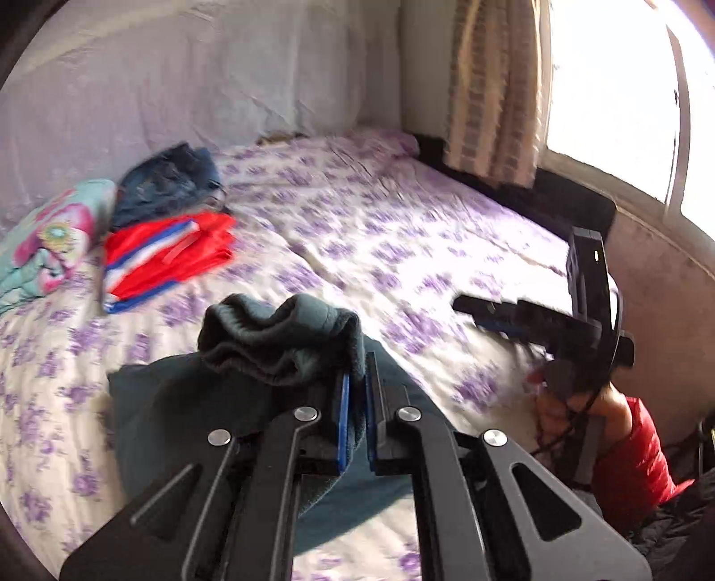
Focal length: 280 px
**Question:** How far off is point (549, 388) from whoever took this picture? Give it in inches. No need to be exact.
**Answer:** around 7 inches

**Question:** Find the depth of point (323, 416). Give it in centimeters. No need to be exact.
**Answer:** around 8 centimeters

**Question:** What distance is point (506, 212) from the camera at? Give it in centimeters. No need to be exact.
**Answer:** around 63 centimeters

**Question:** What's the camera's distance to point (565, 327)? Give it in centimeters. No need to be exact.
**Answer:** around 15 centimeters

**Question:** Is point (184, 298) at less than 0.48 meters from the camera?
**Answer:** yes

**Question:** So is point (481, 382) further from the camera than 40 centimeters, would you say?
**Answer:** no

